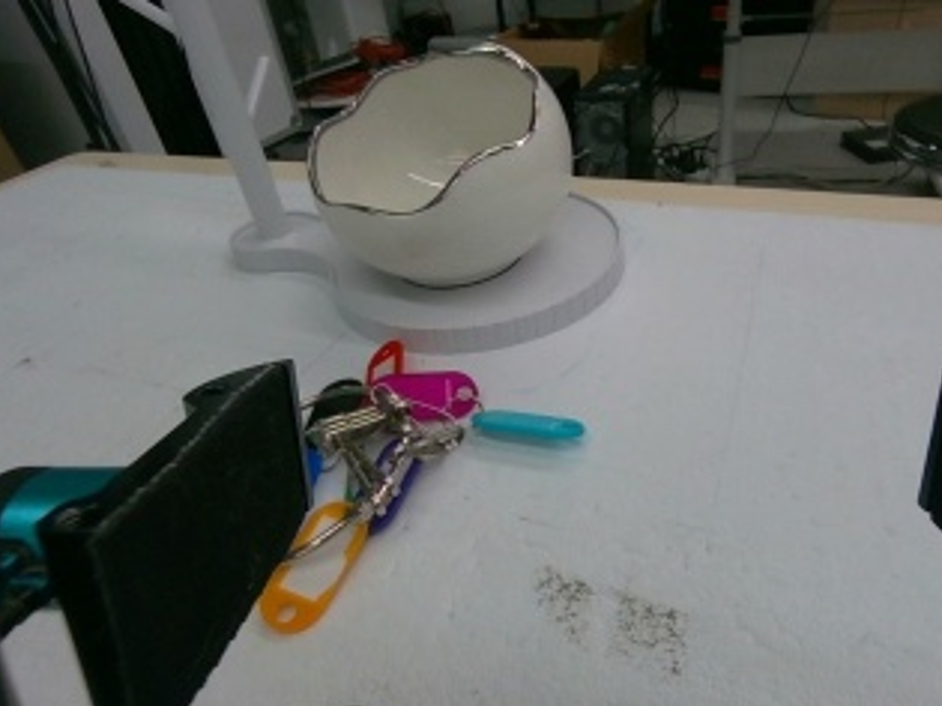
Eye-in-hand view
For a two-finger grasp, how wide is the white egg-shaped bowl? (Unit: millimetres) 123 millimeters
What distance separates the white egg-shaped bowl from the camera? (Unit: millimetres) 382 millimeters
